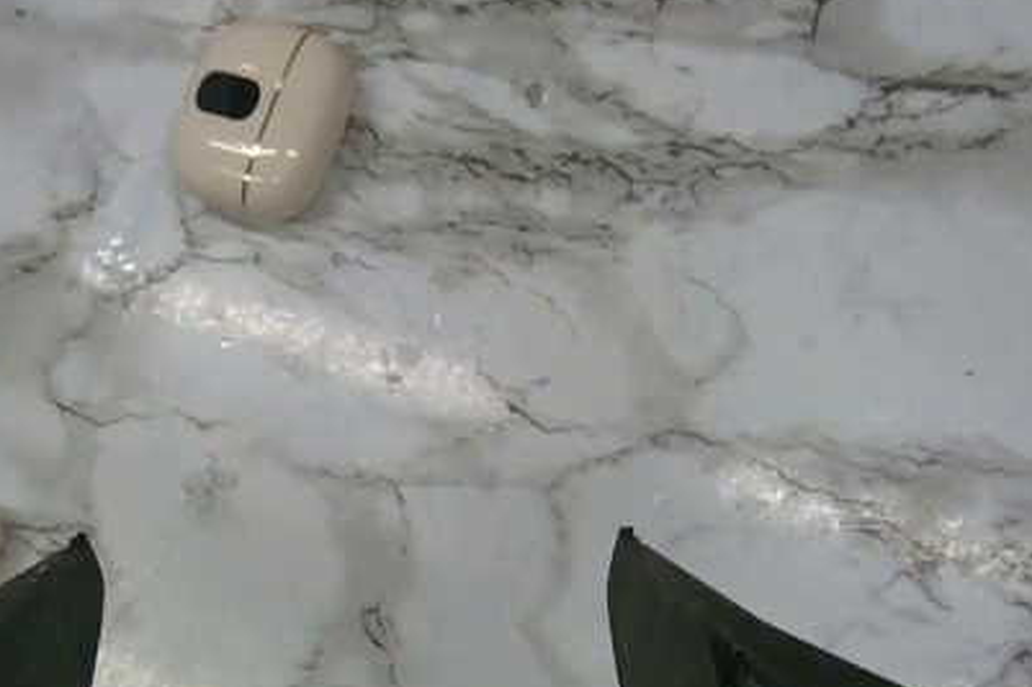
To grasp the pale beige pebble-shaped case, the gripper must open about 4.4 cm.
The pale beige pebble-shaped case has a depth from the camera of 26.7 cm.
